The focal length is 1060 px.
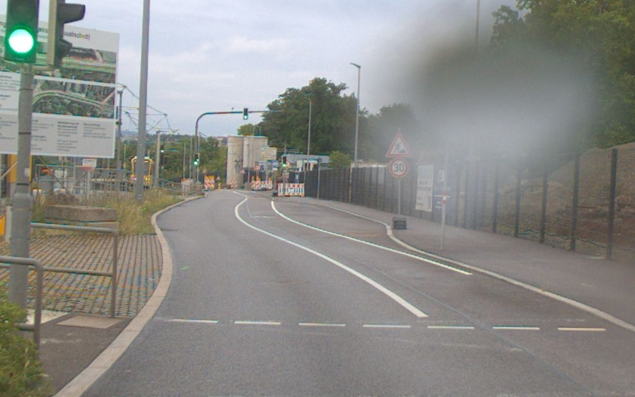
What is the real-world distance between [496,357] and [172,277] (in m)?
7.96

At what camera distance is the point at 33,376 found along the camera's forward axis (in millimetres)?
6656

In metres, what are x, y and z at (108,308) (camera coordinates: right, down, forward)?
(-2.33, 1.16, 12.02)

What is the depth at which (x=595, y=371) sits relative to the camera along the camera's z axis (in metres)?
8.53

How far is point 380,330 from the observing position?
35.5ft

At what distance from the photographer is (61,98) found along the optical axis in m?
25.8

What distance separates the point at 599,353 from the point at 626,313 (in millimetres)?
2662

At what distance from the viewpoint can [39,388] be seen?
276 inches

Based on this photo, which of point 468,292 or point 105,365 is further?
point 468,292

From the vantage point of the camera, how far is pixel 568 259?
19922 mm

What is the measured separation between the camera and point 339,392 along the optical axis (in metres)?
7.71

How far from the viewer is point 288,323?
11305 millimetres

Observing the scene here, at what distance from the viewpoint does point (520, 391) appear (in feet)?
25.2

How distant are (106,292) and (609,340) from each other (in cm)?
644

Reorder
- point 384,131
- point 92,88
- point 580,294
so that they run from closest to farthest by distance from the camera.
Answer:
point 580,294 → point 92,88 → point 384,131

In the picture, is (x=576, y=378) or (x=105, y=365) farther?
(x=105, y=365)

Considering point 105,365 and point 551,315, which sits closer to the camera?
point 105,365

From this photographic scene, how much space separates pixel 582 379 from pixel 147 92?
3556 cm

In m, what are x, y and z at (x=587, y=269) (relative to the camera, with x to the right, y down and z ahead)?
(4.53, 1.14, 17.58)

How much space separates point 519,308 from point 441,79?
11.1 m

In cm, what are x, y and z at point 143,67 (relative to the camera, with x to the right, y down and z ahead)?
(-684, -494, 4212)

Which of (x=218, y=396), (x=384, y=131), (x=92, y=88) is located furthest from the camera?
(x=384, y=131)

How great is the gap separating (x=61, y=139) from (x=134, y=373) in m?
18.2
